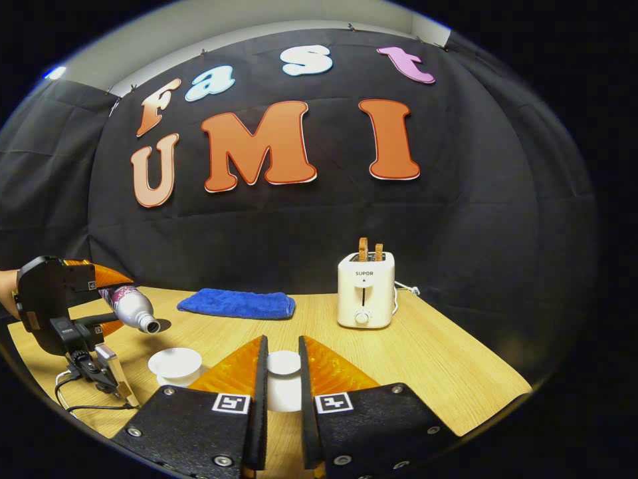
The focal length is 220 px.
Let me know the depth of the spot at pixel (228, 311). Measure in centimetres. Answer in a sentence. Measured from the camera, the spot at pixel (228, 311) is 52.7 cm away.
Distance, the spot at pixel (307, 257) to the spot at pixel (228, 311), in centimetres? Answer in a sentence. The straight-line distance between the spot at pixel (307, 257) and the spot at pixel (228, 311) is 30.1 cm.
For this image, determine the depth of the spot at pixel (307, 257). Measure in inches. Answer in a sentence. In this image, the depth of the spot at pixel (307, 257) is roughly 25.7 in.
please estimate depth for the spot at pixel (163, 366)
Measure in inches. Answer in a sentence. From where the picture was taken, the spot at pixel (163, 366) is about 6.9 in away.
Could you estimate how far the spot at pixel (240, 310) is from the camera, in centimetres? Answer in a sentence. From the lens, the spot at pixel (240, 310) is about 53.9 cm away.
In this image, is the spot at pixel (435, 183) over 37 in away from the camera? No.
